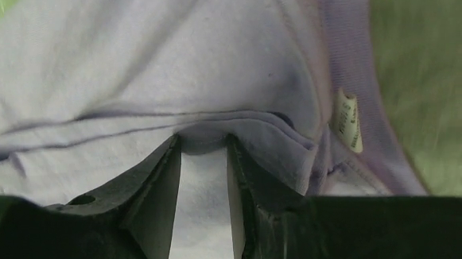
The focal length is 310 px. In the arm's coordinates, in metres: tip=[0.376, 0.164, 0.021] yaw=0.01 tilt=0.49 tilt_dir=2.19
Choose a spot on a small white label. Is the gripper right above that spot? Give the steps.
Small white label: at (346, 118)
Where the gripper would land: (203, 142)
Offset right in the picture ≈ 0.061 m
Offset up in the picture ≈ 0.019 m
Picture right, in the arm's axes = (cos(yaw), sin(yaw)) = (cos(0.01), sin(0.01)) = (1.000, 0.010)
Picture up, in the arm's axes = (-sin(yaw), cos(yaw)) = (-0.010, 1.000)
Move = offset right × picture right + offset up × picture up = 0.061 × (1.000, 0.010) + 0.019 × (-0.010, 1.000) = (0.061, 0.020) m
Target = tip + move = (0.376, 0.164) + (0.061, 0.020) = (0.437, 0.184) m
Distance to move = √(0.061² + 0.020²) = 0.064 m
Lined up (within 0.02 m)? 0.064 ≥ 0.02, so no
